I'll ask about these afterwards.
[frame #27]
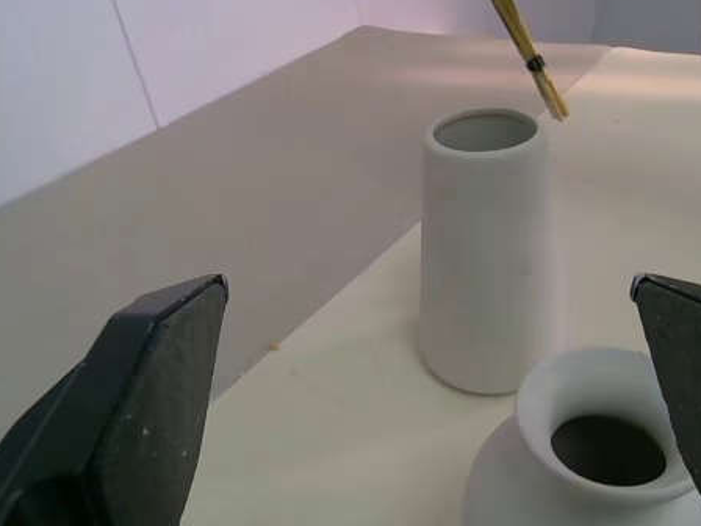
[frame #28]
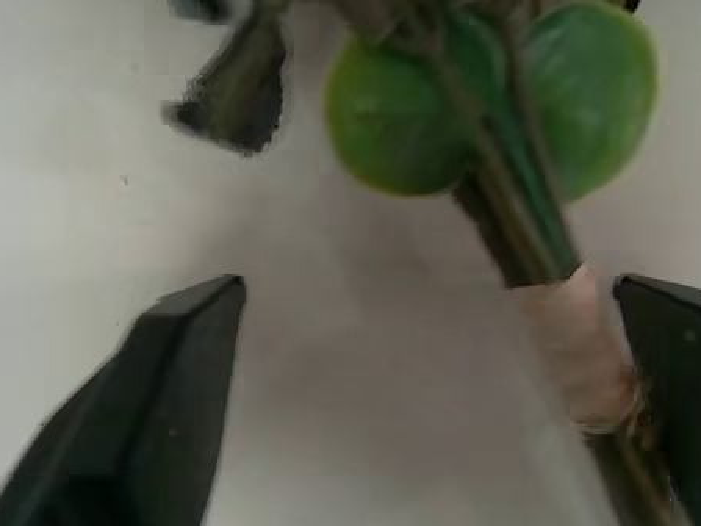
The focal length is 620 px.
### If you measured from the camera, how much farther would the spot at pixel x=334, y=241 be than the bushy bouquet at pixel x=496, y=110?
My estimate is 2.9 cm.

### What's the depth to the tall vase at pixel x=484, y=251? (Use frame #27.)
It's about 27.9 cm away.

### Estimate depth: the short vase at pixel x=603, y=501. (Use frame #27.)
13.6 cm.

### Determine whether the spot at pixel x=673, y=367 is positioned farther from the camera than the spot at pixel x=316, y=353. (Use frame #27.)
No

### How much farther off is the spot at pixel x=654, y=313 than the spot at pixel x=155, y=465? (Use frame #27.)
That's about 2.3 cm.

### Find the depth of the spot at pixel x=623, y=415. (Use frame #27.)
It's 16.4 cm away.

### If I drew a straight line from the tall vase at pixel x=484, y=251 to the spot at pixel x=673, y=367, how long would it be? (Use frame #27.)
Roughly 19.1 cm.

